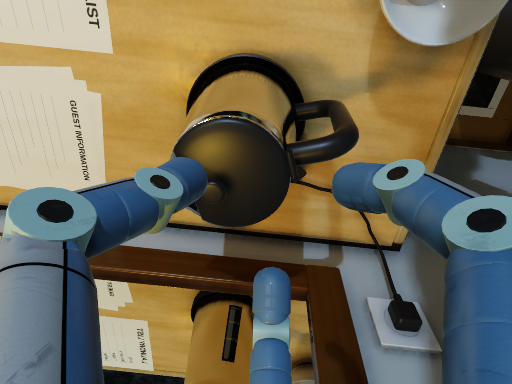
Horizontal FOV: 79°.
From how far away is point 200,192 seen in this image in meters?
0.12

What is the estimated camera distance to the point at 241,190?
300 mm

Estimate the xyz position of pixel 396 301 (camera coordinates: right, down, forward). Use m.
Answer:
(0.207, 0.161, 0.458)

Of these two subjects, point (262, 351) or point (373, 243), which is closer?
point (262, 351)

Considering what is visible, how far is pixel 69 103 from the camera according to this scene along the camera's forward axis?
0.49 m

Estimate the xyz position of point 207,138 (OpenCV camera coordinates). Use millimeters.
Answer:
(-43, -48, 278)

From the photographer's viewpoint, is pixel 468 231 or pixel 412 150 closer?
pixel 468 231

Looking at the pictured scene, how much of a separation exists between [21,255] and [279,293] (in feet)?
0.34

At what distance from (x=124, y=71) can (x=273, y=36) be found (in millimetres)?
227

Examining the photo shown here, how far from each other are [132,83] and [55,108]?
0.14 meters

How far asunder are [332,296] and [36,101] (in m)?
0.55

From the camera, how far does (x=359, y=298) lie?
1.641 feet

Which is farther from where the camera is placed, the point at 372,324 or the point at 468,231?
the point at 372,324

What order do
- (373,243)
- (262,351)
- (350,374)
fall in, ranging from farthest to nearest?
(373,243), (350,374), (262,351)

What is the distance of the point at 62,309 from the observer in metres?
0.06

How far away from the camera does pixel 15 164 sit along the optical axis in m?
0.56

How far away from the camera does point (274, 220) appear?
0.59 metres

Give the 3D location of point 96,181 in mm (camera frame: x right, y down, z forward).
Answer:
(-289, -19, 564)

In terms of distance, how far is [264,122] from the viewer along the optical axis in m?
0.29

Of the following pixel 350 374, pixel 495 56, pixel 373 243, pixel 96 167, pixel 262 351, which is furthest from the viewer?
pixel 495 56

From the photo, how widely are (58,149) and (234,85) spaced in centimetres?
37.0

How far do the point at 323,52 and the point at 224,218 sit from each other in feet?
0.93

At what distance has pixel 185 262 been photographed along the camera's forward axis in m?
0.50
